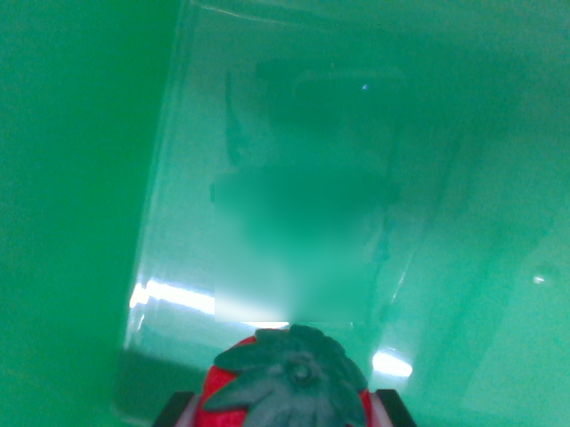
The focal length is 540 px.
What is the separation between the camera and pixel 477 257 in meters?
0.201

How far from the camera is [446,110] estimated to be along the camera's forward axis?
18.9 cm

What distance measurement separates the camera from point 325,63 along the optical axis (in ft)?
0.615

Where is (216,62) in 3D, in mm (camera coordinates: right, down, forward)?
(-25, -54, 188)

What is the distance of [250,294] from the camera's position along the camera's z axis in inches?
8.26

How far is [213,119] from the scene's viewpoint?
0.193 m

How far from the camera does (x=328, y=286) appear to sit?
0.207m

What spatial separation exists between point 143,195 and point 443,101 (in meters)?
0.110

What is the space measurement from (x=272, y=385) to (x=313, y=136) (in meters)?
0.098

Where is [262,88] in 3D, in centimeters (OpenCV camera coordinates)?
(-0.9, -4.5, 19.0)

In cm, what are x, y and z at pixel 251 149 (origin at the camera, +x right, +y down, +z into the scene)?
(-1.3, -2.5, 19.5)

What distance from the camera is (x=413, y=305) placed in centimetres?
20.7

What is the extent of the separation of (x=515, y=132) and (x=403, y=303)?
0.242ft

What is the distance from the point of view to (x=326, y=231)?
202 mm

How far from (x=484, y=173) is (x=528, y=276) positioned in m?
0.043

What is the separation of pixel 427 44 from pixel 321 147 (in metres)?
0.049

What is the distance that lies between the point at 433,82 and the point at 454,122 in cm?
1.6

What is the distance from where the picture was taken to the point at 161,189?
0.199m
